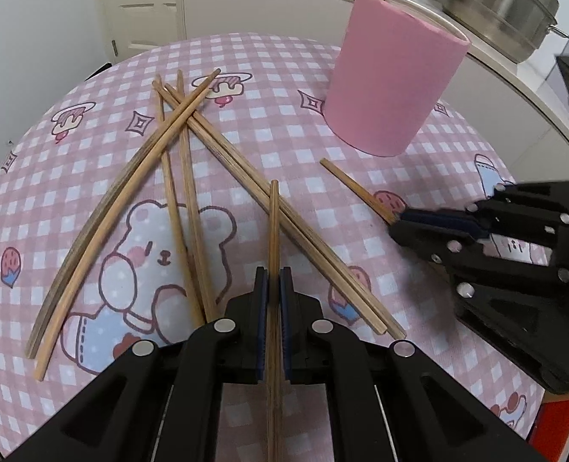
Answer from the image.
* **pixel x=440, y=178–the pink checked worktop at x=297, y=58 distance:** 18.8 cm.
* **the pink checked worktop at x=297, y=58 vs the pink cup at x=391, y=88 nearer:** The pink cup.
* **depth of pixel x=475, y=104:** 33.0 cm.
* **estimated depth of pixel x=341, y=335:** 7.8 cm.
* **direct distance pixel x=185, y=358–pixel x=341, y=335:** 4.7 cm.
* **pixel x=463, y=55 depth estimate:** 10.4 cm.
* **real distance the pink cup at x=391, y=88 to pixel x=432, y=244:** 9.4 cm.
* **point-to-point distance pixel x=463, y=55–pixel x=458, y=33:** 3.5 cm.
